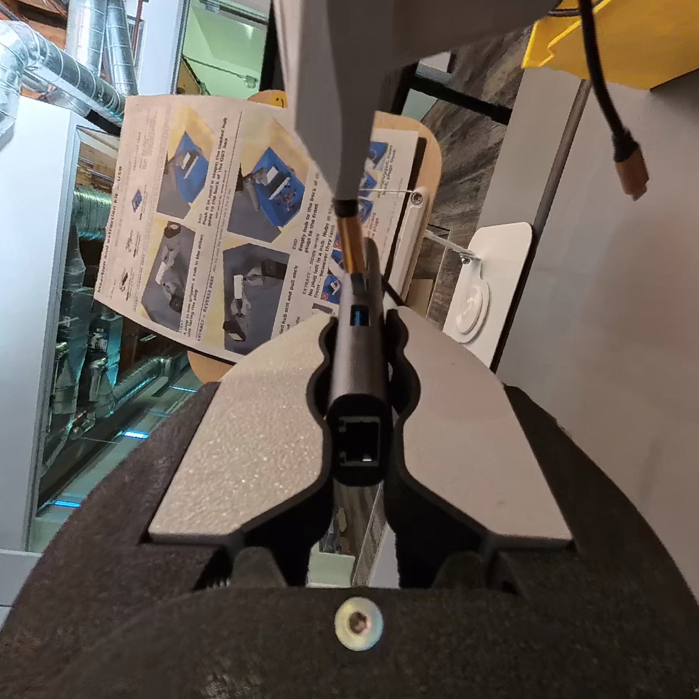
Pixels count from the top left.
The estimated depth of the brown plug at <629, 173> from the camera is 14.9 centimetres.
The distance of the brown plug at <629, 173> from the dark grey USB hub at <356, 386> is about 14.3 centimetres.
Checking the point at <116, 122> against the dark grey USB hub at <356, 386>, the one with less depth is the dark grey USB hub at <356, 386>.
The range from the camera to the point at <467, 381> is 9.5 centimetres.
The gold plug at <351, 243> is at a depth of 11.7 centimetres.
